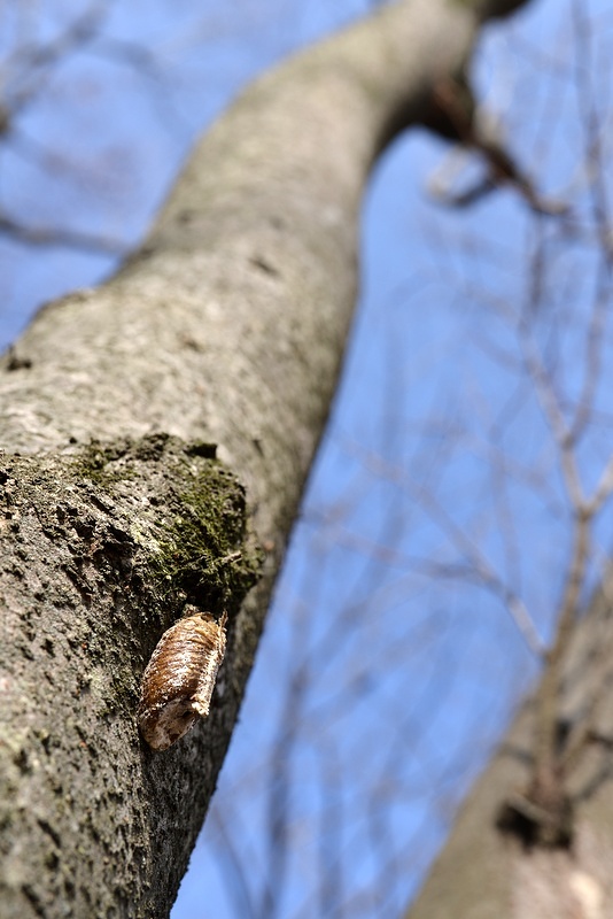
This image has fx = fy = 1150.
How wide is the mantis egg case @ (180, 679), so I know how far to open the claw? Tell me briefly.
Just about 1.1cm.

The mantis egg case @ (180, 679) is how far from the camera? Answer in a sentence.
It's roughly 18.7cm from the lens.

